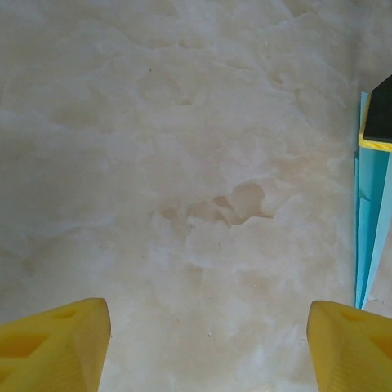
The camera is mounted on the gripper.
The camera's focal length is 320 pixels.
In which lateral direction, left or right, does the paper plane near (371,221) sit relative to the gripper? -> right
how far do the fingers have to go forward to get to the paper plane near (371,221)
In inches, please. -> 6.2
